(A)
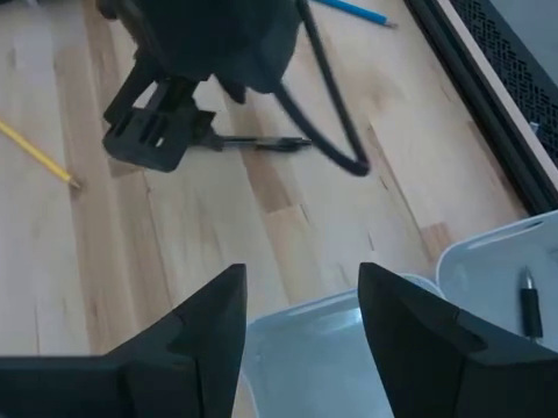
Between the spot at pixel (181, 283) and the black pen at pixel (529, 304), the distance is 28.8 centimeters.
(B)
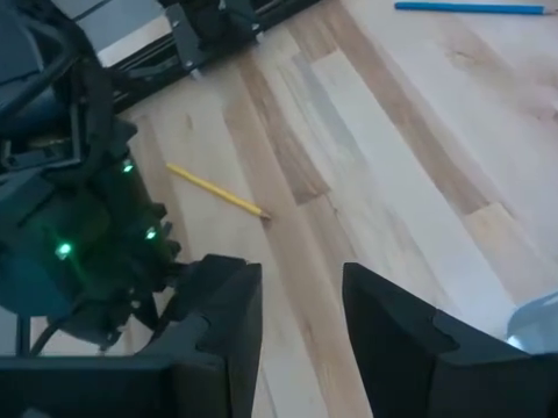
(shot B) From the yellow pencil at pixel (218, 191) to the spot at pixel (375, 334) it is 37.6 centimeters.
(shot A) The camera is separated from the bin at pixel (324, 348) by 30.8 centimeters.
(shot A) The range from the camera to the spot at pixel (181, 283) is 33.3 centimeters.
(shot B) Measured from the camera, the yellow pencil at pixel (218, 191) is 44.4 centimeters away.
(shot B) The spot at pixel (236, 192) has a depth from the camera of 44.1 centimeters.
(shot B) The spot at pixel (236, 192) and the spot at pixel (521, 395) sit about 40.7 centimeters from each other.
